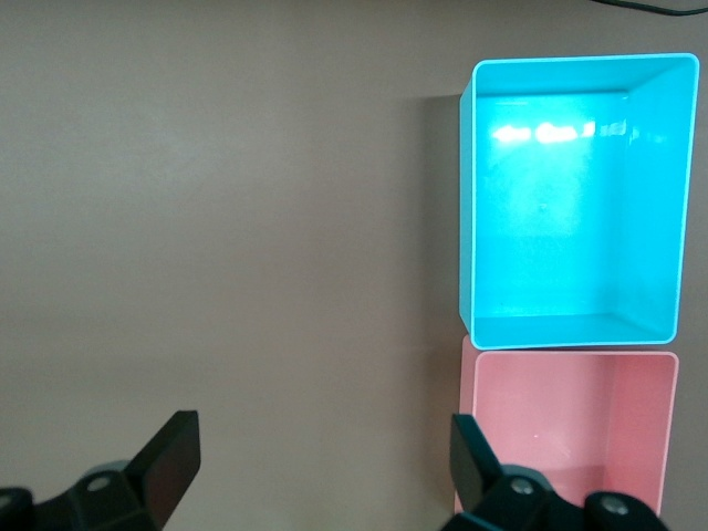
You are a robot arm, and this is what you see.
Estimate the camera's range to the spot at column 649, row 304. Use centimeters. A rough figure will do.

The depth is 52 cm.

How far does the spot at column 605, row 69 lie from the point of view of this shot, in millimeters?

About 469 mm from the camera.

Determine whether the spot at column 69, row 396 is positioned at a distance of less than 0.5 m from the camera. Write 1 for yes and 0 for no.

0

